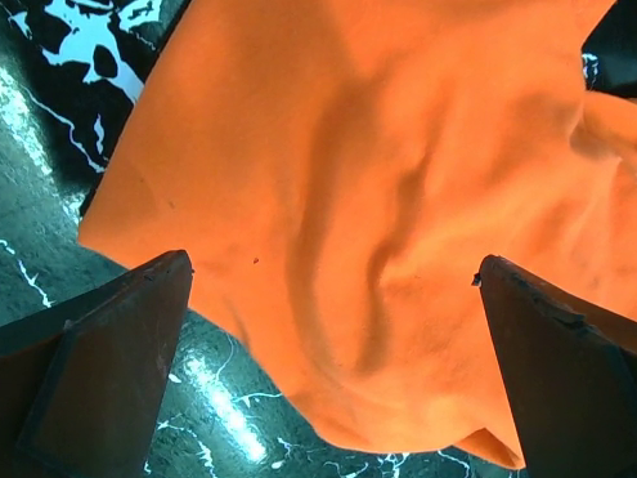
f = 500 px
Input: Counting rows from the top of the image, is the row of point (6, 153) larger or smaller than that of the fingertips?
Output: smaller
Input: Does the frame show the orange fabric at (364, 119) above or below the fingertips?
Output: above
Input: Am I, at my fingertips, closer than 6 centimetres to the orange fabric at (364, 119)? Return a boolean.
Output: true
